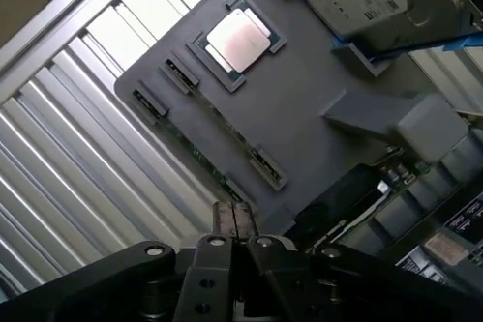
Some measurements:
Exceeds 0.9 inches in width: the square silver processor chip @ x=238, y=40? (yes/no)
yes

